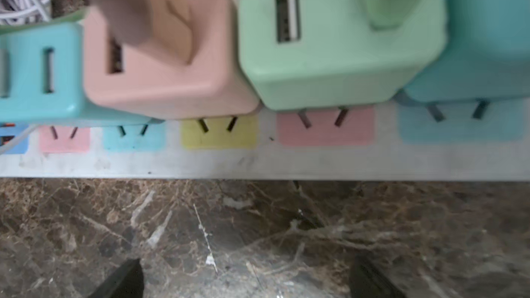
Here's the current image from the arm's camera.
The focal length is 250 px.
* **lateral gap to the white power strip near (237,162):** left by 2 mm
* **Aim at the white power strip near (237,162) image vertical direction:** up
